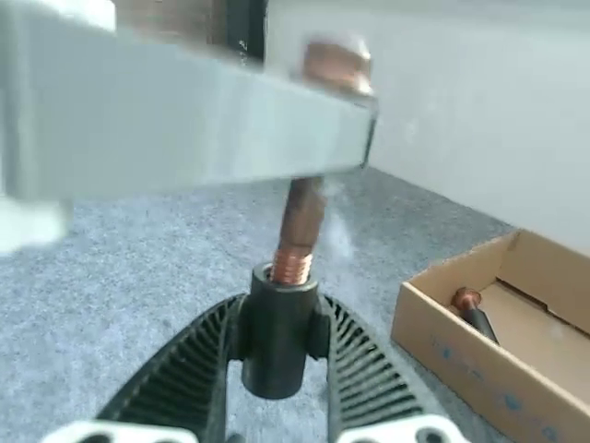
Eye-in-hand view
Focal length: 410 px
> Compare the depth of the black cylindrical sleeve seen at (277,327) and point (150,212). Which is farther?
point (150,212)
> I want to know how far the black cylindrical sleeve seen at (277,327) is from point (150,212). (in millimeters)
around 384 mm
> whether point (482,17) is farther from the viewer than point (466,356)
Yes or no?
yes
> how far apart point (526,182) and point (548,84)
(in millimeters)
around 103 mm
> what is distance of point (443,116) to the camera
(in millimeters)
around 516 mm
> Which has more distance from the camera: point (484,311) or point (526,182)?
point (526,182)
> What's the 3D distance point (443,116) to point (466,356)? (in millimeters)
around 347 mm
